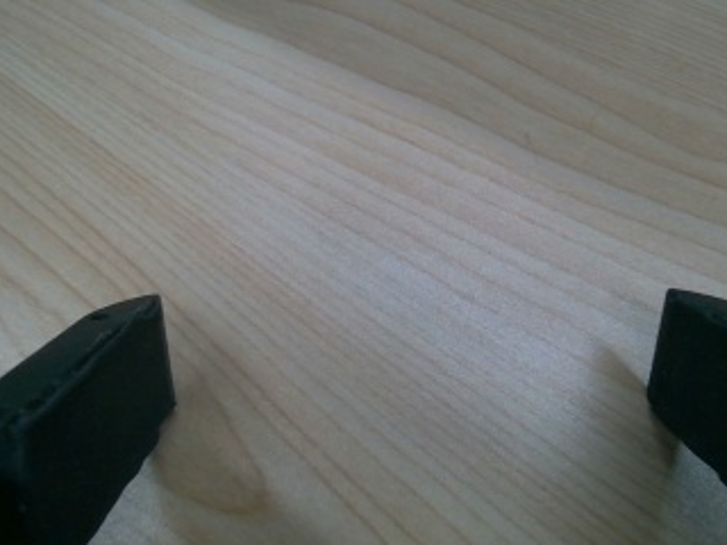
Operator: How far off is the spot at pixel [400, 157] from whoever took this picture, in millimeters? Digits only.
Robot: 121
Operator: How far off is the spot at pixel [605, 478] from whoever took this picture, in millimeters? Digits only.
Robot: 88
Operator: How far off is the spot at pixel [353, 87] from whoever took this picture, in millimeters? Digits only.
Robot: 132
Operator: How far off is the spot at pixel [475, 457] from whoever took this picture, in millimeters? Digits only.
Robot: 90
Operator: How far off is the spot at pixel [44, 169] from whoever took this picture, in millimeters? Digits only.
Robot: 120
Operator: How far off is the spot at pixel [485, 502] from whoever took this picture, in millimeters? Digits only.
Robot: 87
